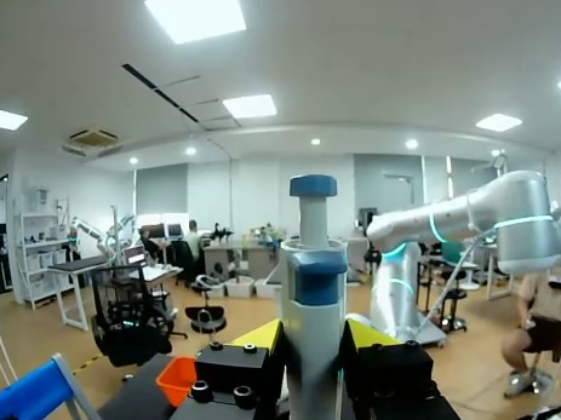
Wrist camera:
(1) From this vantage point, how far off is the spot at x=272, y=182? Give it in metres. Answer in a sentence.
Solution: The spot at x=272, y=182 lies at roughly 5.378 metres from the camera.
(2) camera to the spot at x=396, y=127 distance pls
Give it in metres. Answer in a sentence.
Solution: The camera sees the spot at x=396, y=127 at a depth of 3.681 metres.
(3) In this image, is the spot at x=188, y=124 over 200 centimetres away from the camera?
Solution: yes
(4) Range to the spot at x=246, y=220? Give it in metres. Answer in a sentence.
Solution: The spot at x=246, y=220 appears at a camera distance of 5.384 metres.
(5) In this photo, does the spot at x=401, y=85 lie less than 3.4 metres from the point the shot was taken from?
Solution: yes
